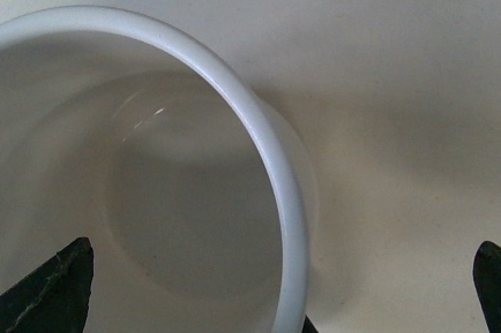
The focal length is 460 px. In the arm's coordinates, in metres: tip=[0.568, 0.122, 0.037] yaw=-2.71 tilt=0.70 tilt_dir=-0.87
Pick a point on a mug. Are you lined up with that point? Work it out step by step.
Mug: pixel (80, 121)
Going straight down, the gripper lands at: (282, 253)
Error right in the picture ≈ -0.071 m
Error up in the picture ≈ 0.038 m
Picture right, in the arm's axes = (cos(yaw), sin(yaw)) = (cos(-2.71), sin(-2.71)) = (-0.908, -0.418)
Picture up, in the arm's axes = (-sin(yaw), cos(yaw)) = (0.418, -0.908)
Move = error right × picture right + error up × picture up = -0.071 × (-0.908, -0.418) + 0.038 × (0.418, -0.908) = (0.080, -0.005) m
Goal = tip + move = (0.568, 0.122) + (0.080, -0.005) = (0.648, 0.117) m
Distance to move = √(0.080² + (-0.005)²) = 0.080 m
Lined up (within 0.02 m)? 0.080 ≥ 0.02, so no
